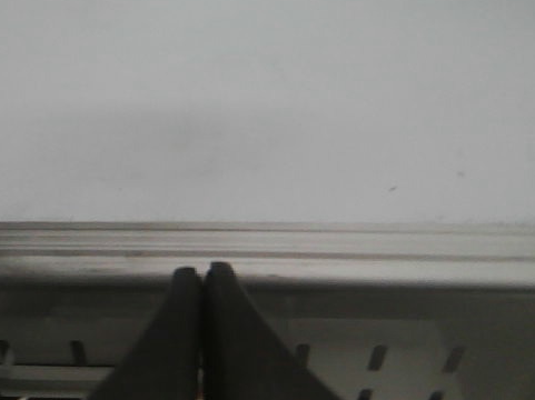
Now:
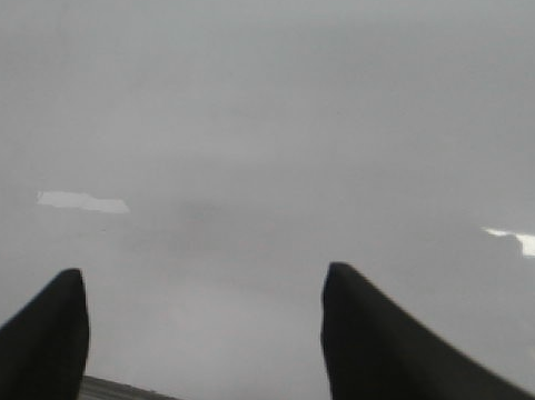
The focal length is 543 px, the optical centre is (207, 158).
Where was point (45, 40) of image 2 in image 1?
out of view
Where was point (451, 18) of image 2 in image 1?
out of view
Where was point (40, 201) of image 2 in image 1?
out of view
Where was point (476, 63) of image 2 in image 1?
out of view
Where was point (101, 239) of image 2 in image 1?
out of view
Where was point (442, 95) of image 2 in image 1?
out of view
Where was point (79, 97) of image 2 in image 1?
out of view
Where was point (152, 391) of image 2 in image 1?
out of view
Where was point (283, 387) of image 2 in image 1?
out of view
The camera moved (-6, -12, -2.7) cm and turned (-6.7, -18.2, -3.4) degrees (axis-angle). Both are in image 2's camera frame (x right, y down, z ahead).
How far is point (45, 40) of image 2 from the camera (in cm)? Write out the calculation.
Match in image 1: out of view, so can't triangulate
Depth ≈ 27.2 cm
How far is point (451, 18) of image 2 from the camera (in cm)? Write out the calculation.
Match in image 1: out of view, so can't triangulate
Depth ≈ 20.5 cm
